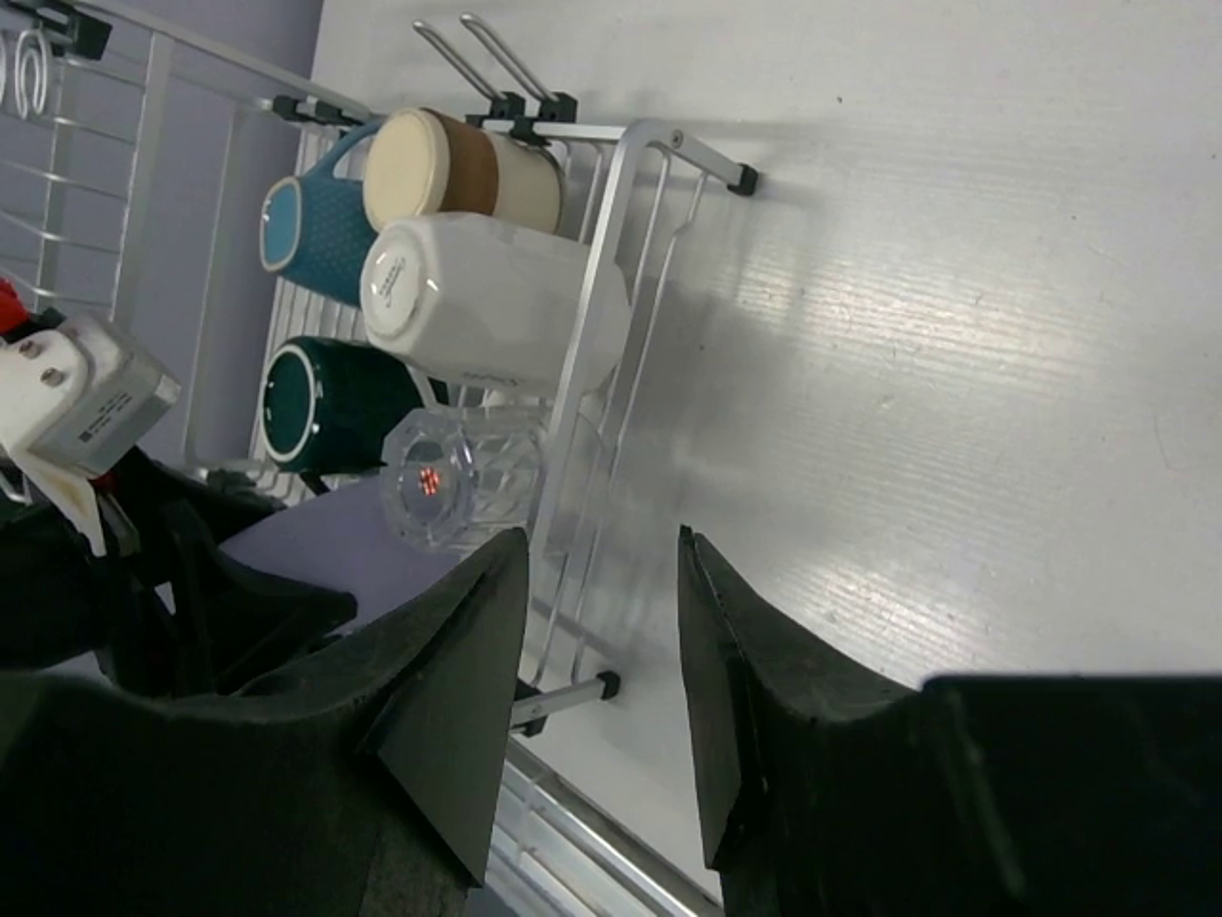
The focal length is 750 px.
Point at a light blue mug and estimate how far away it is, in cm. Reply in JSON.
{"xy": [316, 237], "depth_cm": 39.9}
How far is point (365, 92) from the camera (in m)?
0.63
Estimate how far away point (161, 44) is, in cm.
38.6
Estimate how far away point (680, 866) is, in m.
0.41
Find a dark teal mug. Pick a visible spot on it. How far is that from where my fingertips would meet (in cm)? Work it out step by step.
Where the fingertips would meet: pixel (598, 547), depth ≈ 14.9 cm
Dark teal mug: pixel (337, 396), depth ≈ 42.1 cm
Ahead = object depth − fingertip depth = 42.1 − 14.9 = 27.2 cm
Right of the fingertips ≈ -15.7 cm
Down from the fingertips ≈ -5.1 cm
Straight-line distance = √(ahead² + right² + down²) = √(27.2² + (-15.7)² + (-5.1)²) = 31.8 cm
